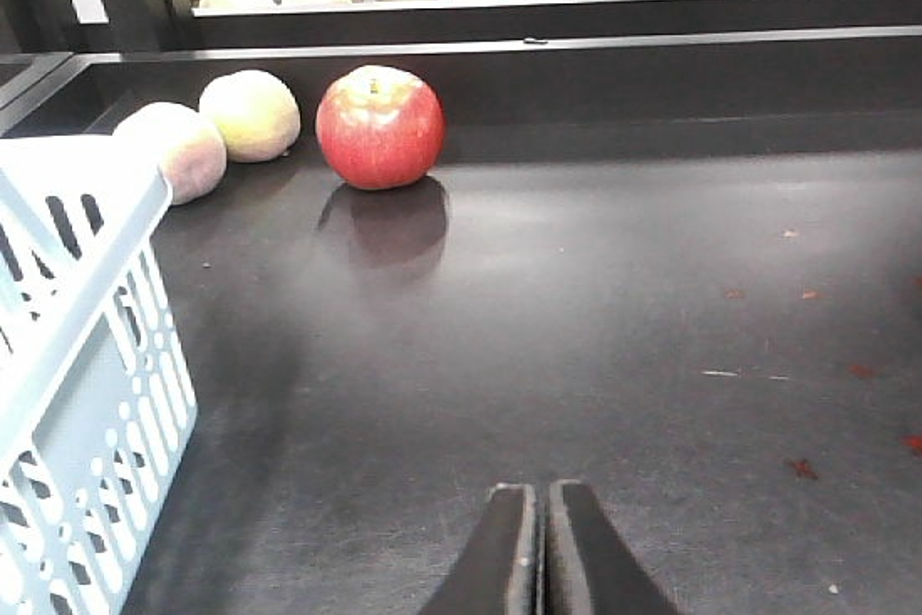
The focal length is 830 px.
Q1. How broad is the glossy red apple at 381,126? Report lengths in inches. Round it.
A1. 4 inches

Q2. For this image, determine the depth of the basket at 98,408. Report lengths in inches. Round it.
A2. 14 inches

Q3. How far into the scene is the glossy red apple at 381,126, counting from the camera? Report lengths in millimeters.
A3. 646 millimeters

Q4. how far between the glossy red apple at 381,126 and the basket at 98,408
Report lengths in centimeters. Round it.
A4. 36 centimeters

